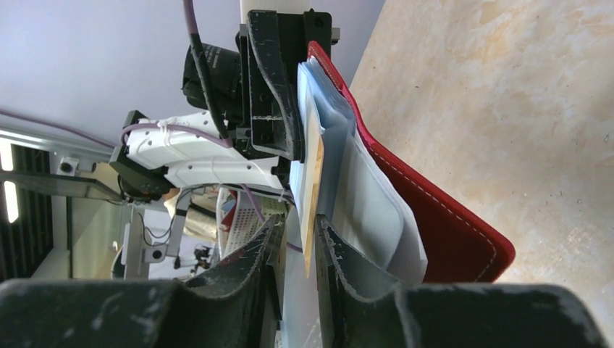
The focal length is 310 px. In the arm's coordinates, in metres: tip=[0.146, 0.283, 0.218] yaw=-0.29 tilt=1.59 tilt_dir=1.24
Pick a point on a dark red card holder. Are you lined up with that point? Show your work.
Dark red card holder: at (434, 217)
Going straight down, the gripper lands at: (590, 286)
Offset right in the picture ≈ 0.035 m (as if seen from straight overhead; perspective puts the point's pixel left of the landing spot)
Offset up in the picture ≈ -0.010 m (as if seen from straight overhead; perspective puts the point's pixel above the landing spot)
Picture right, in the arm's axes = (cos(yaw), sin(yaw)) = (cos(-0.29), sin(-0.29)) = (0.958, -0.286)
Picture up, in the arm's axes = (-sin(yaw), cos(yaw)) = (0.286, 0.958)
Move = offset right × picture right + offset up × picture up = 0.035 × (0.958, -0.286) + (-0.010) × (0.286, 0.958) = (0.031, -0.020) m
Goal = tip + move = (0.146, 0.283) + (0.031, -0.020) = (0.177, 0.263) m
Distance to move = √(0.031² + (-0.020)²) = 0.037 m
Lined up (within 0.02 m)? 0.037 ≥ 0.02, so no
